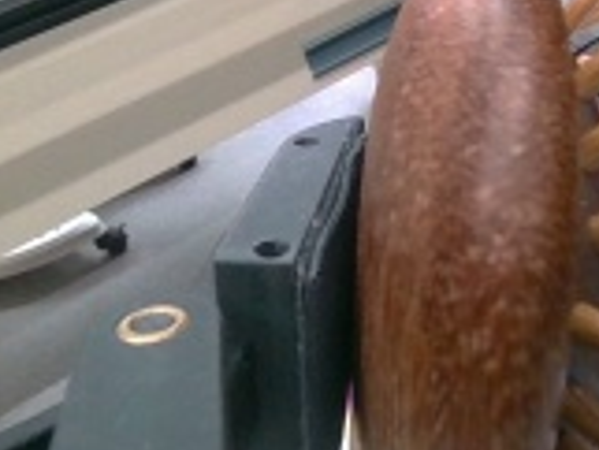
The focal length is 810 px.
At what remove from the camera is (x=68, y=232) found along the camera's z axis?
1.866 m

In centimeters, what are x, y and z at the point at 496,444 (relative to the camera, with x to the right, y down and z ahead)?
(1.6, 1.8, 6.6)

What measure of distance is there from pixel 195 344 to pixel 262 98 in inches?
53.98

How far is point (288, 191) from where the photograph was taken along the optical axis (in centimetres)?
9.3

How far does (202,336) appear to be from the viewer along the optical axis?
7.5 cm

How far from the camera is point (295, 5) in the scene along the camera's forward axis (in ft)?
4.493

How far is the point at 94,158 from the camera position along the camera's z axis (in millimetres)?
1354

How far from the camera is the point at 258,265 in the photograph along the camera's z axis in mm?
80

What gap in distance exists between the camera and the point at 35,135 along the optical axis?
1.303 metres

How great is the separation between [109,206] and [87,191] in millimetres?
753

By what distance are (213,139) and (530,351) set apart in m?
1.377

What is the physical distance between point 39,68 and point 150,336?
1261mm

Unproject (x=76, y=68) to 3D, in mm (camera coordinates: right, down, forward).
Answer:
(-328, -238, 1281)

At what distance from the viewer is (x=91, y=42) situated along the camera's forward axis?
1.272 m

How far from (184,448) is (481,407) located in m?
0.023

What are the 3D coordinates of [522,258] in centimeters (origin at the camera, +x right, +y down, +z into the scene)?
(1.8, 0.3, 6.3)

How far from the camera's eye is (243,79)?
4.572 feet
